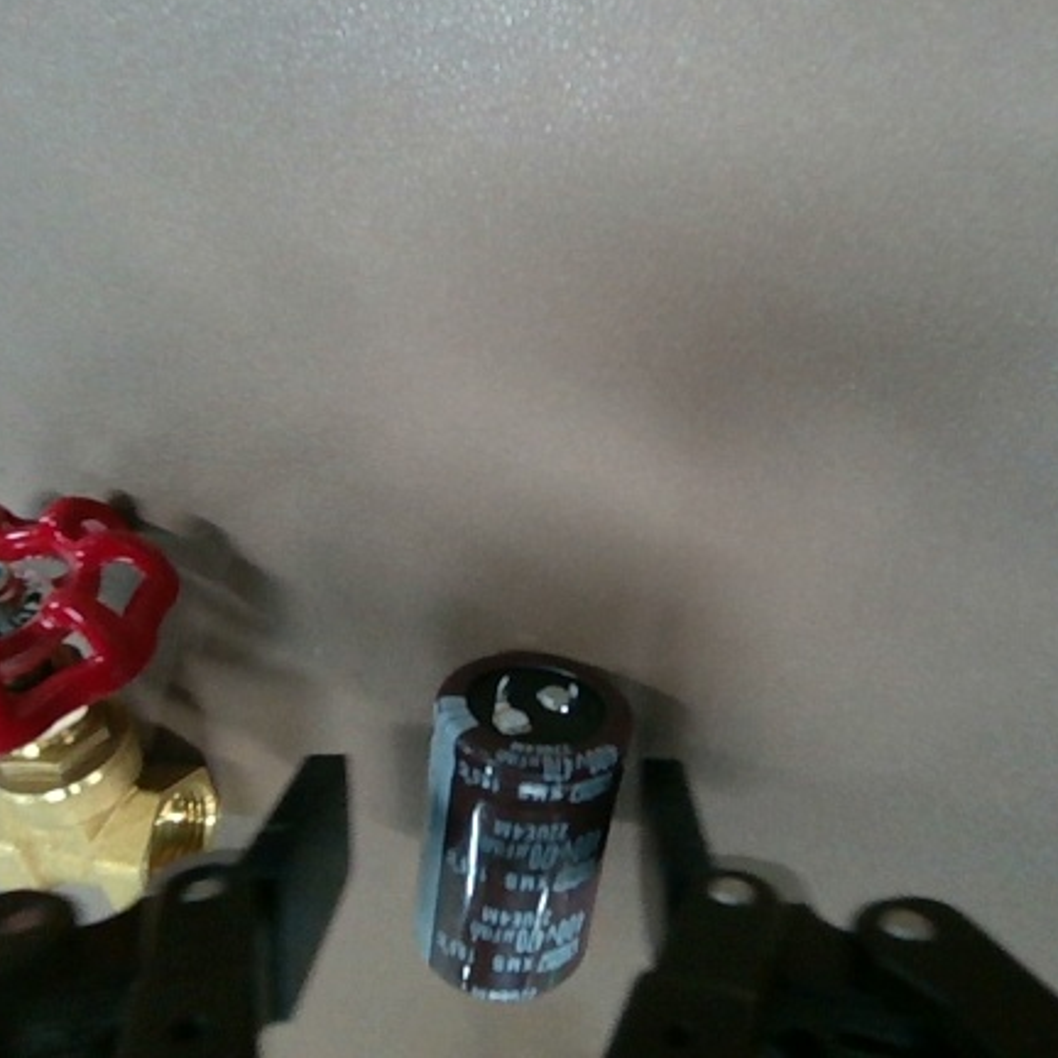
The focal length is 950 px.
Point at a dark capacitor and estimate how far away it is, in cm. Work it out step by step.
Pixel: (527, 829)
Endpoints: (498, 1001), (541, 654)
Size in pixels = √((541 - 498)² + (1001 - 654)²) = 350 px
Actual size ≈ 5.4 cm
Distance from the camera = focal length × actual size / size in pixels = 950 × 5.4 / 350 = 14.7 cm
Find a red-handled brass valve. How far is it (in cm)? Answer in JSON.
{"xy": [15, 704], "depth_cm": 13.0}
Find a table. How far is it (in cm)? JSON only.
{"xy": [740, 251], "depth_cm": 13.1}
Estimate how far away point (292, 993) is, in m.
0.131
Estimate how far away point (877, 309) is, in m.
0.130
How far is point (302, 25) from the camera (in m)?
0.133
